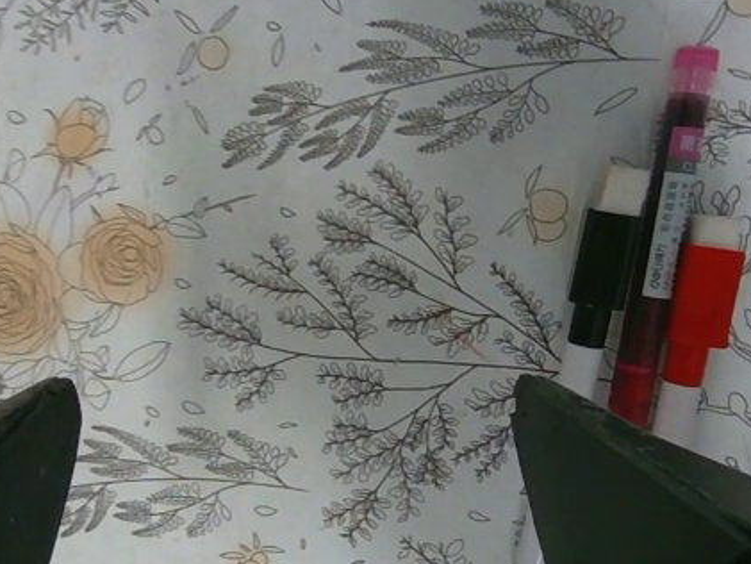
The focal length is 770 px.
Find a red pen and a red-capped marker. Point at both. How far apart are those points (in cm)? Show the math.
Red pen: at (676, 157), depth ≈ 17.9 cm
Red-capped marker: at (709, 279), depth ≈ 17.7 cm
Offset in the image plane ≈ 2.9 cm
Depth offset = 17.9 − 17.7 = 0.2 cm
Distance = √(offset in the image plane² + depth offset²) = √(2.9² + 0.2²) = 2.9 cm
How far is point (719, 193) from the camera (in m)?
0.186
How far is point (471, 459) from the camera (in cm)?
20.9
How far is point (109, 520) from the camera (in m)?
0.241
